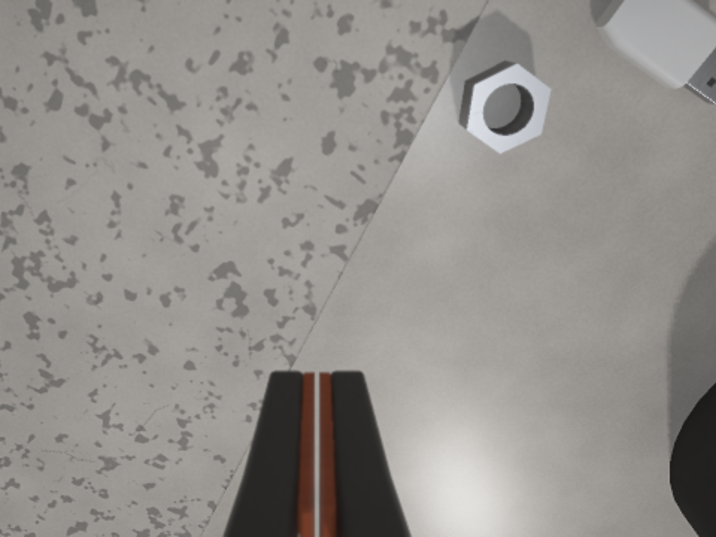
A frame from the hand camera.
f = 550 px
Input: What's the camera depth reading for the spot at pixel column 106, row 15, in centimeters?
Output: 13.7 centimetres
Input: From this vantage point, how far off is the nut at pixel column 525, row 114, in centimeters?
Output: 14.8 centimetres
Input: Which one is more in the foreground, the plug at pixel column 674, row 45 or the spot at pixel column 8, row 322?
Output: The plug at pixel column 674, row 45
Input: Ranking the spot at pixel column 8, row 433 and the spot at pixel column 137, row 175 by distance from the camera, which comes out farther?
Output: The spot at pixel column 8, row 433
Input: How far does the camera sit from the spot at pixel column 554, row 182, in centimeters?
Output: 16.2 centimetres
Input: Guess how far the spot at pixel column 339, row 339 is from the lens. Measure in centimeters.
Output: 18.0 centimetres
